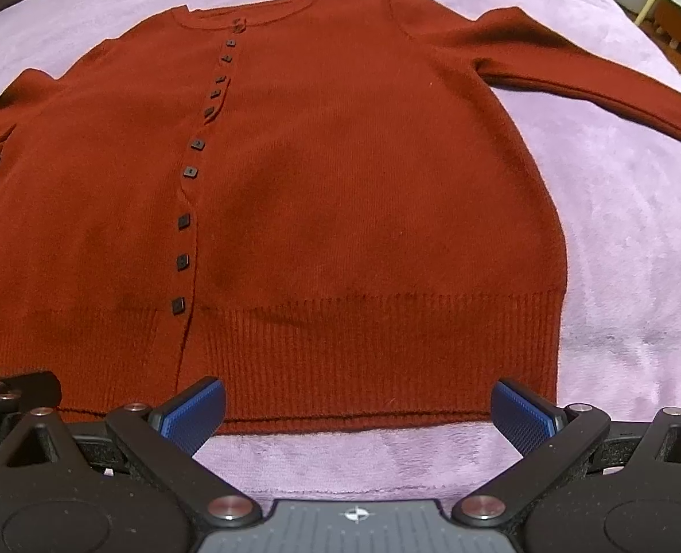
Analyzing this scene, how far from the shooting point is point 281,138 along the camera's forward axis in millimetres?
297

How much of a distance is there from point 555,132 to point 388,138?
13.8 cm

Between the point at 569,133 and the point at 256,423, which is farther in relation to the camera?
the point at 569,133

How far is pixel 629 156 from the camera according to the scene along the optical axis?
0.282 m

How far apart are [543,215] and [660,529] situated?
0.755 feet

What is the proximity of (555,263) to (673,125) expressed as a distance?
258mm

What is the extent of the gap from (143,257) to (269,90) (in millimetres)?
181

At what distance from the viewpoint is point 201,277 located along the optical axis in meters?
0.253

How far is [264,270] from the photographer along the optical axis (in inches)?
9.95

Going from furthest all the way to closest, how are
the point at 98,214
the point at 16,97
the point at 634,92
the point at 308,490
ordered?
the point at 16,97
the point at 634,92
the point at 98,214
the point at 308,490

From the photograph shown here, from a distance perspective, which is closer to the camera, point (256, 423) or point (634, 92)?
point (256, 423)

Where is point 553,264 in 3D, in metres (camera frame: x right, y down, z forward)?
(0.123, -0.007, 0.227)

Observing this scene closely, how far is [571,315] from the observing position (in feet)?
0.739

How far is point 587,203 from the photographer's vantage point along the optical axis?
0.843 feet

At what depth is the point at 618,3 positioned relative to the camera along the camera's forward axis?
1564 millimetres

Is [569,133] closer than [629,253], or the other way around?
[629,253]

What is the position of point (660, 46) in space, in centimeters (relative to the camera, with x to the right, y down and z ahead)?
(154.3, -113.5, 141.2)

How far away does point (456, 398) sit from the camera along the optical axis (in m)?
0.214

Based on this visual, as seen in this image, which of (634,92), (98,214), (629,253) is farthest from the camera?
(634,92)

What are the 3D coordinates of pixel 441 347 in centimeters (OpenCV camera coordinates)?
(5.5, 3.8, 22.5)

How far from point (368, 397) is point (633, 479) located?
0.567 feet

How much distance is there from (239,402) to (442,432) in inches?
4.36

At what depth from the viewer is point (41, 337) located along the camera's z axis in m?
0.240
